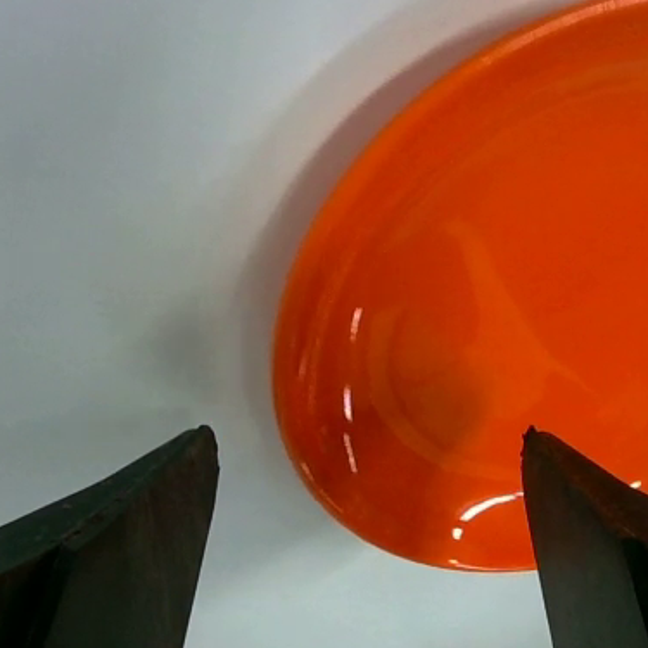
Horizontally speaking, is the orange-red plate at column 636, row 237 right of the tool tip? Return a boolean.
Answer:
True
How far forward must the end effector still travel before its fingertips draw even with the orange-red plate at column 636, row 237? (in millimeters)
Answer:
Approx. 35 mm.
